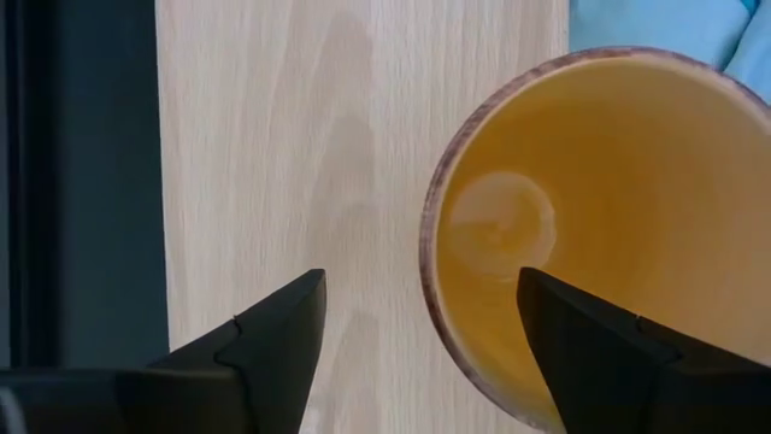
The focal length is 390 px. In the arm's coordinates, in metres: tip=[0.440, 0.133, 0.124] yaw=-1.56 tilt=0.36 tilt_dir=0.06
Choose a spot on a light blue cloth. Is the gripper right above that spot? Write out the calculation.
Light blue cloth: pixel (716, 30)
Where the gripper would land: (424, 290)
Offset right in the image ≈ 0.152 m
Offset up in the image ≈ 0.116 m
Image right, in the arm's axes = (cos(yaw), sin(yaw)) = (cos(-1.56), sin(-1.56)) = (0.011, -1.000)
Image up, in the arm's axes = (-sin(yaw), cos(yaw)) = (1.000, 0.011)
Move = offset right × image right + offset up × image up = 0.152 × (0.011, -1.000) + 0.116 × (1.000, 0.011) = (0.118, -0.151) m
Goal = tip + move = (0.440, 0.133) + (0.118, -0.151) = (0.558, -0.018) m
Distance to move = √(0.118² + (-0.151)²) = 0.192 m
Lined up (within 0.02 m)? 0.192 ≥ 0.02, so no
